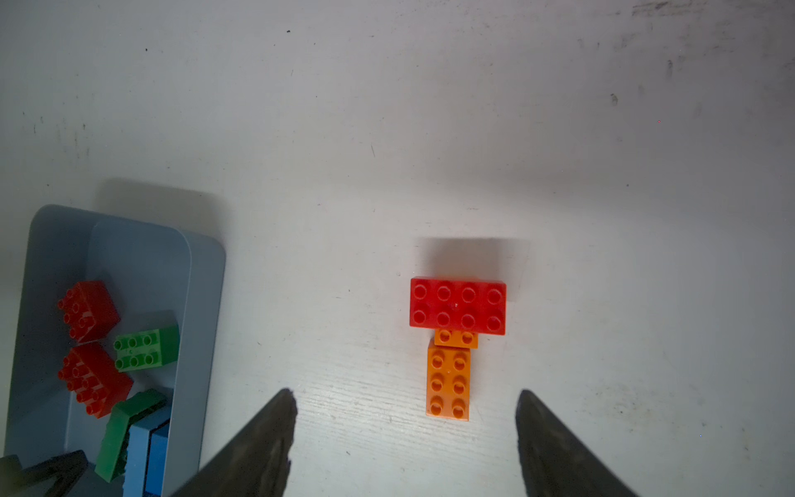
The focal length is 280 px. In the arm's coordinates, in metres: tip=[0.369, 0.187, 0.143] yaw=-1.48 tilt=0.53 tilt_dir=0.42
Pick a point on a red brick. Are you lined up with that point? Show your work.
Red brick: pixel (456, 305)
Where the gripper would land: (427, 331)
Error right in the image ≈ 0.020 m
Error up in the image ≈ 0.017 m
Image right, in the arm's axes = (cos(yaw), sin(yaw)) = (cos(-1.48), sin(-1.48)) = (0.091, -0.996)
Image up, in the arm's axes = (-sin(yaw), cos(yaw)) = (0.996, 0.091)
Move = error right · image right + error up · image up = 0.020 · (0.091, -0.996) + 0.017 · (0.996, 0.091) = (0.019, -0.018) m
Goal = tip + move = (0.369, 0.187) + (0.019, -0.018) = (0.388, 0.169) m
Distance to move = √(0.019² + (-0.018)²) = 0.026 m
Lined up (within 0.02 m)? 0.026 ≥ 0.02, so no
